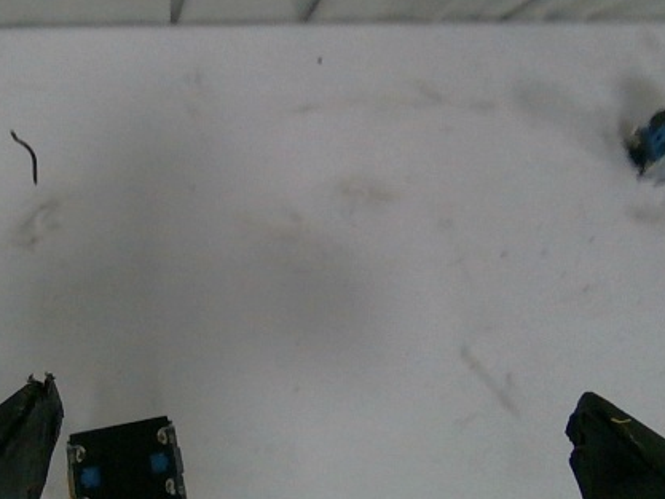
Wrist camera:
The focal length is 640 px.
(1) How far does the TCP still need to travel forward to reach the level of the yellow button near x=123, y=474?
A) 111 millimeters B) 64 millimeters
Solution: B
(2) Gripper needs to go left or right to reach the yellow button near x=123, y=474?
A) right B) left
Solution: B
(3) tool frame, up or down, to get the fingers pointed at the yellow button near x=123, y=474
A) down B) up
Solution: A
